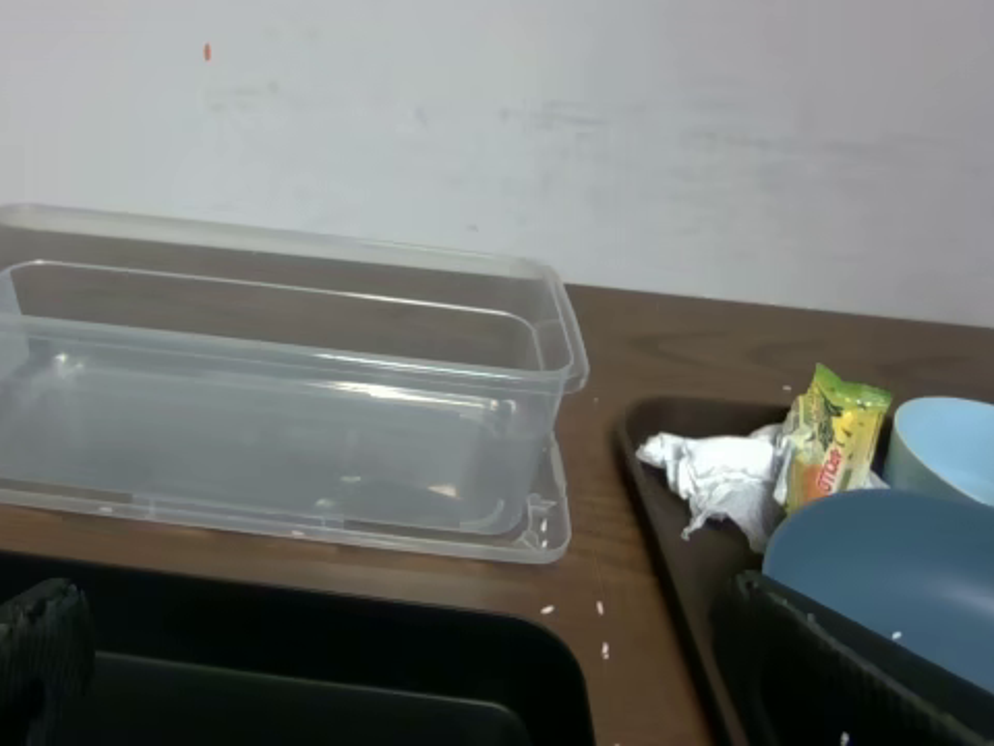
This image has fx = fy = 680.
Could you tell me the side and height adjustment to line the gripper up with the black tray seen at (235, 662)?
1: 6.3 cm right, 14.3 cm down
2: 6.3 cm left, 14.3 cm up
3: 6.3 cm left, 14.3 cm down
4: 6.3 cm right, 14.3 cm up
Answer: 3: 6.3 cm left, 14.3 cm down
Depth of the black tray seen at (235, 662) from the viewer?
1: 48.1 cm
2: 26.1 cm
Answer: 2: 26.1 cm
